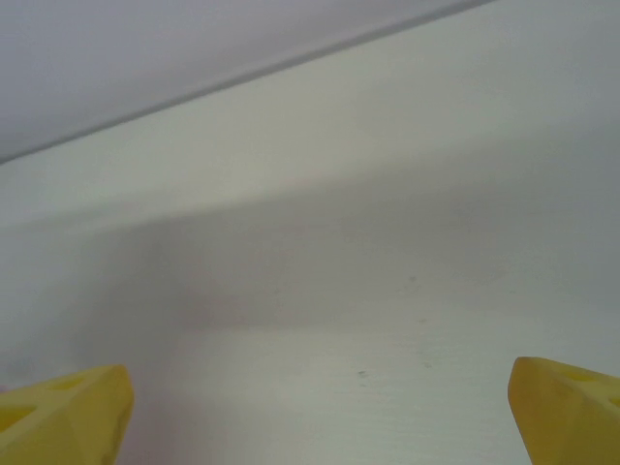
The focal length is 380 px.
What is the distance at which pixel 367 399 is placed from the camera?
0.801 feet

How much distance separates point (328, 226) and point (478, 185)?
0.119 metres

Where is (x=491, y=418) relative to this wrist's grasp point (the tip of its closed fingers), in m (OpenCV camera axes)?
(0.101, 0.070, 0.119)

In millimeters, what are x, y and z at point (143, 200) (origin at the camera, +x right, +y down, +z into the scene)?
(-195, -38, 437)

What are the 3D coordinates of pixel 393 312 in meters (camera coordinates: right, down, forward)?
(0.057, 0.055, 0.262)

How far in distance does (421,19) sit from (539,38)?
0.112 m

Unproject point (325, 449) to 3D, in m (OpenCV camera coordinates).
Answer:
(0.008, 0.140, 0.241)

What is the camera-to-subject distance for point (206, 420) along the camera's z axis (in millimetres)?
283

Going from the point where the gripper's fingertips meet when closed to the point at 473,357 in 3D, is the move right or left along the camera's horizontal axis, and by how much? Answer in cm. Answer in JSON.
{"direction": "right", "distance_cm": 9.7}

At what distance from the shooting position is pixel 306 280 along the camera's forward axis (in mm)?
302

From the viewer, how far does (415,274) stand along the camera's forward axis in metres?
0.268

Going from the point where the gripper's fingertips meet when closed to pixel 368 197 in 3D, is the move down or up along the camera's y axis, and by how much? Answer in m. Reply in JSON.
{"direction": "up", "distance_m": 0.065}

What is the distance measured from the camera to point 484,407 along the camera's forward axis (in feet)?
0.710

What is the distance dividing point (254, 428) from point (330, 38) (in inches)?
15.24

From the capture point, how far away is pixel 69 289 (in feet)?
1.382

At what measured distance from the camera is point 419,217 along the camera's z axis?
0.286 m

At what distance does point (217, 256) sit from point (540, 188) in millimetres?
267

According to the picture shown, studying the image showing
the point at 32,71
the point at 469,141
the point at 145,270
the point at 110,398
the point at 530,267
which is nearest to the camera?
the point at 110,398

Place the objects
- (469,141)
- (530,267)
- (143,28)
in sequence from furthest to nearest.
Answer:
1. (143,28)
2. (469,141)
3. (530,267)

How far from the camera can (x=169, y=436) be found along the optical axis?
0.290 m

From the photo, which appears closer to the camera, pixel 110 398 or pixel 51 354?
pixel 110 398

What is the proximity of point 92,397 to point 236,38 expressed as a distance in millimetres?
440

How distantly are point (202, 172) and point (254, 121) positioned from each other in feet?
0.262

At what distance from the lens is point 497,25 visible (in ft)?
1.105

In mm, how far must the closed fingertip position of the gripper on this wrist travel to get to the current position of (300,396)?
187

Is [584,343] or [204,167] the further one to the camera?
[204,167]

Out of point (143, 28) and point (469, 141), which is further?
point (143, 28)
